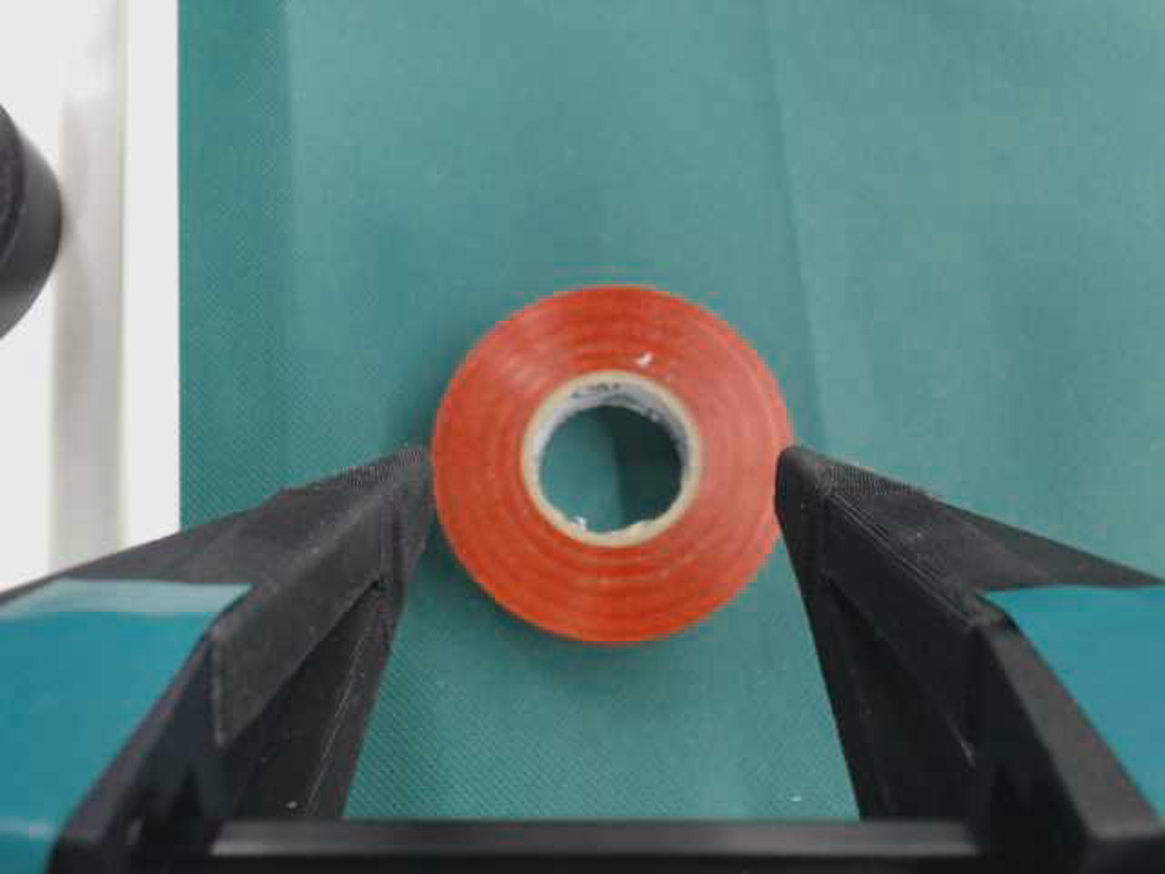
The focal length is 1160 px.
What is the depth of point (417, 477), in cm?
16.0
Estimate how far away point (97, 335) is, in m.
0.257
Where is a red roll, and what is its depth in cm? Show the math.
Position in the image: (645, 350)
Edges: (585, 640), (632, 287)
Span in the image = √((632 - 585)² + (640 - 287)²) = 356 px
Physical span ≈ 7.3 cm
Depth = focal length · physical span / span in the image = 1160 · 7.3 / 356 = 23.8 cm
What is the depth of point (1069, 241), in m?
0.264
